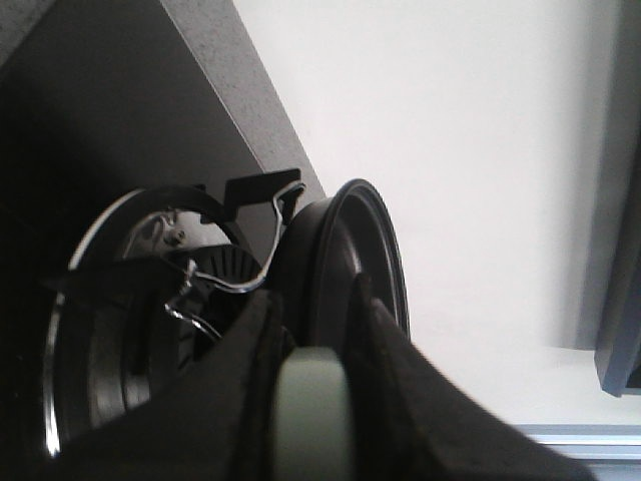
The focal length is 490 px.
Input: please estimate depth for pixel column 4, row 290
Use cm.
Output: roughly 17.4 cm
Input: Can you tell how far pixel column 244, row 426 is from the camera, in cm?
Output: roughly 6.7 cm
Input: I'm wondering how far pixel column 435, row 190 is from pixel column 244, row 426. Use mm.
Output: roughly 494 mm
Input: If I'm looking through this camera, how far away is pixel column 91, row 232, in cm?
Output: roughly 20.3 cm
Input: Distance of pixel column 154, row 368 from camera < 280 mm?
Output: yes
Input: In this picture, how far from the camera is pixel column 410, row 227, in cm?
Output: roughly 59.7 cm
